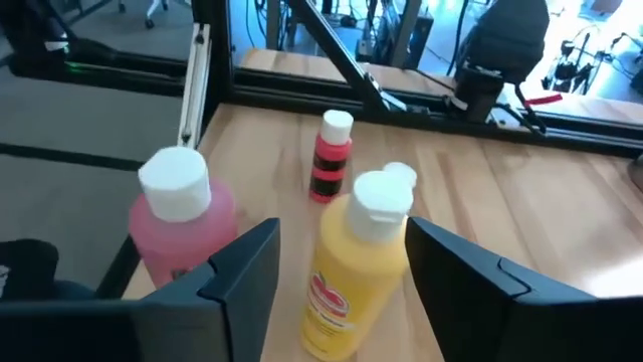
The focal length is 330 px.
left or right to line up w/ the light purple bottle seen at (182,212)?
left
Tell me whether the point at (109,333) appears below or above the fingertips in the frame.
Below.
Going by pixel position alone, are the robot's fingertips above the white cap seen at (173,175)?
No.
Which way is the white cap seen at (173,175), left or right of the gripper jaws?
left
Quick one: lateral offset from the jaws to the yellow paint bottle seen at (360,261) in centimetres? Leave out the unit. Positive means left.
-0.8
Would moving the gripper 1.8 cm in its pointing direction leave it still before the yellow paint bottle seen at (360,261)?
Yes.
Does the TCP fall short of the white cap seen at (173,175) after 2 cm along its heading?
Yes.
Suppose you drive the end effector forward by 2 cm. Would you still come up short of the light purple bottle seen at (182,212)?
Yes.
